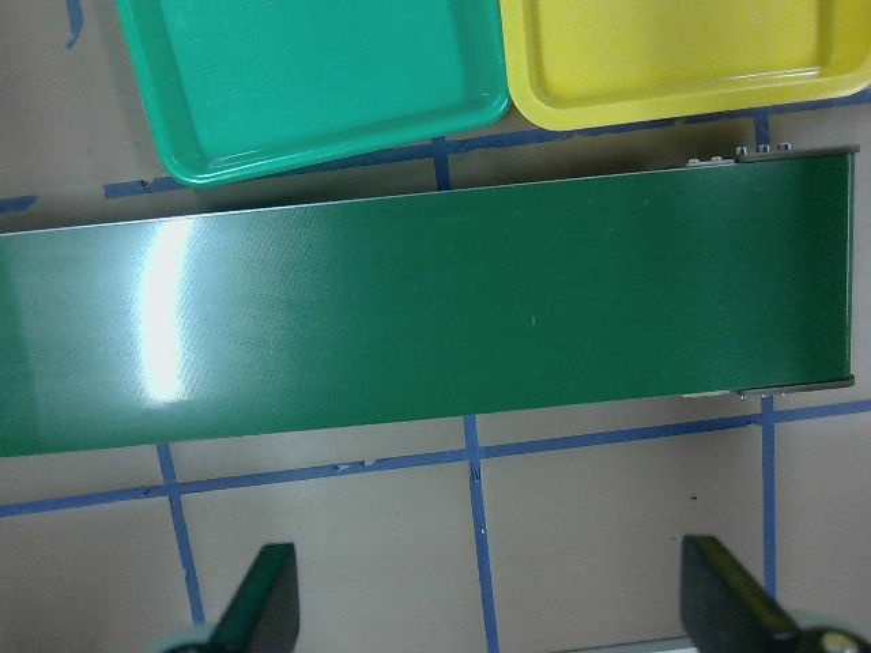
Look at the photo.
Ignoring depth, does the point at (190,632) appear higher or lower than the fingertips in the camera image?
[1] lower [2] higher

[1] lower

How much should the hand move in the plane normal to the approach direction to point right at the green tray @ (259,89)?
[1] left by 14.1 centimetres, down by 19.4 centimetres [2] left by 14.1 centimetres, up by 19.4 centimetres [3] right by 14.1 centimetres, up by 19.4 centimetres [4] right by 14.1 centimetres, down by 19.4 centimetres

[2] left by 14.1 centimetres, up by 19.4 centimetres

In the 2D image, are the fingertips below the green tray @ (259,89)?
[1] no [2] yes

[2] yes

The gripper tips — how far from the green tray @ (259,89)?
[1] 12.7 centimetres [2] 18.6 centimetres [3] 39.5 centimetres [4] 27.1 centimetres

[3] 39.5 centimetres

